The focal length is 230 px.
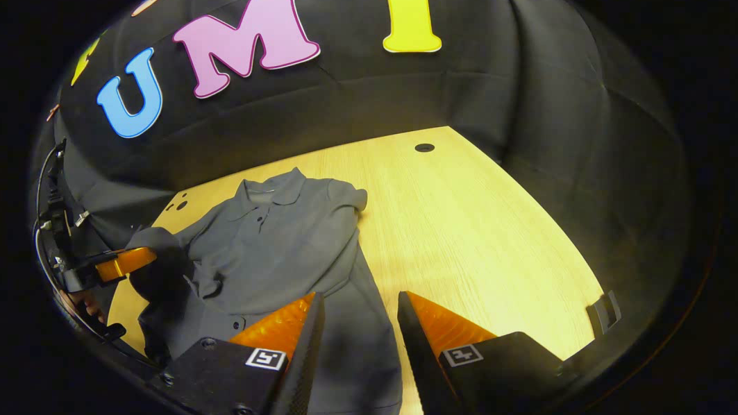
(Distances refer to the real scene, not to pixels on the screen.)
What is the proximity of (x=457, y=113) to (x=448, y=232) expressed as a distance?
20.36 inches

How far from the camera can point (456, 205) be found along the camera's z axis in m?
0.392

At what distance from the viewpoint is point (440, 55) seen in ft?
1.492

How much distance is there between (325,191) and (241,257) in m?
0.222

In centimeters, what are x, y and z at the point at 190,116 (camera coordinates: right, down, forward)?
(-51.3, -30.1, 43.9)

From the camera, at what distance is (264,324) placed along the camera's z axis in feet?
0.316

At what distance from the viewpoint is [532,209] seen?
33.4cm

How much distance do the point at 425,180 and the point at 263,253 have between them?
0.365 m

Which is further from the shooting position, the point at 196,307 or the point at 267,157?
the point at 267,157

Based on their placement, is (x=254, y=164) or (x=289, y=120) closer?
(x=289, y=120)

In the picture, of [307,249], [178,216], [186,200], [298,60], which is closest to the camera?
[307,249]

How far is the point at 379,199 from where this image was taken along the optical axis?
0.447m

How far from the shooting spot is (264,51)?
365 millimetres

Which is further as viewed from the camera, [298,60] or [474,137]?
[474,137]

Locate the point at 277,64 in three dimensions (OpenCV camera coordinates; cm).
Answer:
(-21.7, -39.8, 40.4)

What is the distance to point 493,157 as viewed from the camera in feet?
2.269

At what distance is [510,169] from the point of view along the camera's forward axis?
25.65 inches

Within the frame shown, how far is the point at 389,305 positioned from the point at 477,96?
2.275ft

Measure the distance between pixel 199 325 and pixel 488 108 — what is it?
947mm

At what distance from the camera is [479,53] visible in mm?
443

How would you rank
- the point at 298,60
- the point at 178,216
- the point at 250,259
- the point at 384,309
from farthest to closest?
the point at 178,216
the point at 298,60
the point at 250,259
the point at 384,309

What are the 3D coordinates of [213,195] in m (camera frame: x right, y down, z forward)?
(-0.511, -0.042, 0.606)

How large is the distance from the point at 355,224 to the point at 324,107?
42.2cm
